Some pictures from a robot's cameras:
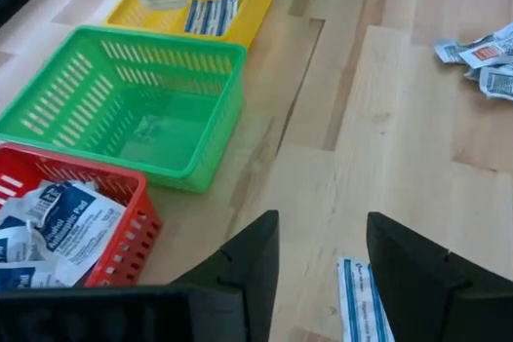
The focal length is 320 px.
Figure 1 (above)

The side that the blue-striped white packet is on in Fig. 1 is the right.
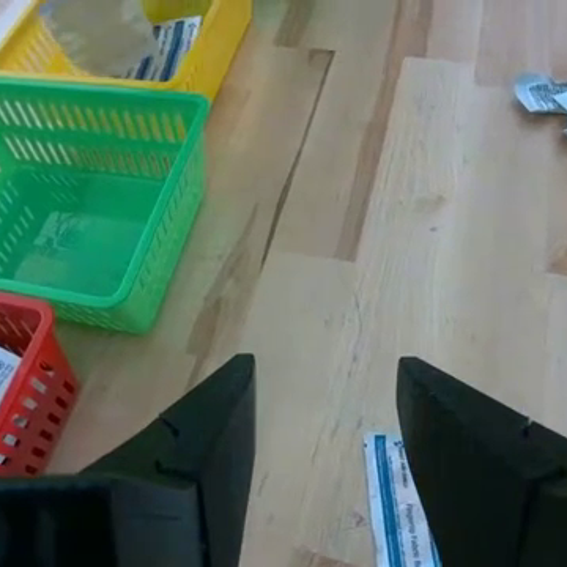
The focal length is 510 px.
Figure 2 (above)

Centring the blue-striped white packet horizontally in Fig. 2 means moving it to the left.
